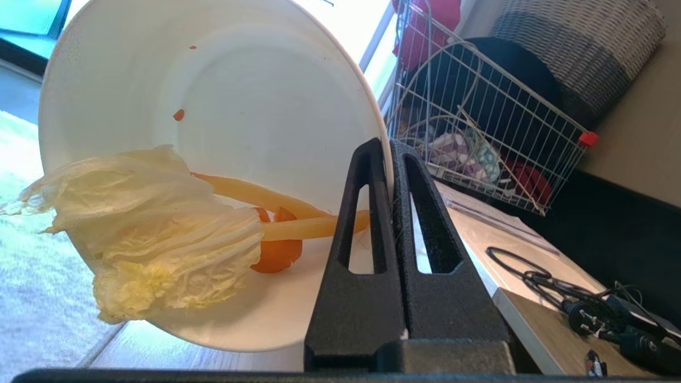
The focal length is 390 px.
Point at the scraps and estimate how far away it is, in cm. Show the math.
Position in the image: (147, 231)
Endpoints: (143, 151), (174, 307)
Apparent size = sqrt((174 - 143)**2 + (307 - 151)**2) = 159 px
Real size ~ 6.0 cm
Distance = focal length * real size / apparent size = 390 * 6.0 / 159 = 14.7 cm
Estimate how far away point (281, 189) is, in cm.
17.5
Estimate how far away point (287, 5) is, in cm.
11.6
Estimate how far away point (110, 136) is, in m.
0.151
